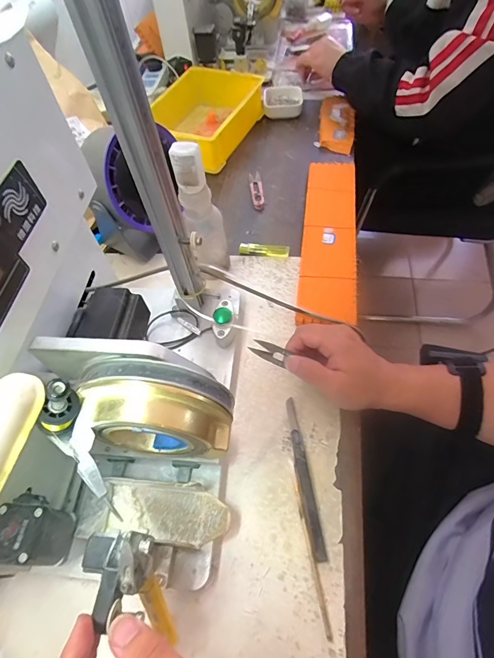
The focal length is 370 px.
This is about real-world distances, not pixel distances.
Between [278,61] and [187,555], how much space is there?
1.006m

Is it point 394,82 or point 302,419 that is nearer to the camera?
point 302,419

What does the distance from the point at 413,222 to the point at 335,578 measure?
813mm

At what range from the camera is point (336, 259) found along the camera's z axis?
1.785 feet

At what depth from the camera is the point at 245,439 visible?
423mm

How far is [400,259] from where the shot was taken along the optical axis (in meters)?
1.414

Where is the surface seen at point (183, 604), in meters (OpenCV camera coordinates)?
(-0.060, 0.260, 0.345)

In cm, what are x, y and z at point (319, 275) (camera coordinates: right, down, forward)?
(10.5, -7.9, 53.3)

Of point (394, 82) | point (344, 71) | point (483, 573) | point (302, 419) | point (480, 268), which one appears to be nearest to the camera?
point (483, 573)

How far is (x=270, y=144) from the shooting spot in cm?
71.9

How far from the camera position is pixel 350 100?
0.718 meters

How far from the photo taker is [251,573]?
1.167 ft

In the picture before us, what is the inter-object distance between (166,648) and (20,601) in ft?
0.765

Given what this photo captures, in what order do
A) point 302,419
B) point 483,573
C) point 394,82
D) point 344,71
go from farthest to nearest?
point 344,71
point 394,82
point 302,419
point 483,573

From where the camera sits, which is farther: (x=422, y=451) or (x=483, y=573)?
(x=422, y=451)

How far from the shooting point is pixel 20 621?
349 millimetres

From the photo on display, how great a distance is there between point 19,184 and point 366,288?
1223 mm

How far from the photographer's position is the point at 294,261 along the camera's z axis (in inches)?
22.09

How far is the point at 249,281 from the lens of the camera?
1.809ft

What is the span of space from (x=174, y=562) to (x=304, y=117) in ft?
2.652

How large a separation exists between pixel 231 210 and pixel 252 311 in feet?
0.708

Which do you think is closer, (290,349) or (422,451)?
(290,349)

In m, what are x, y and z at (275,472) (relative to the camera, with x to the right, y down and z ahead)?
(0.032, 0.158, 0.403)
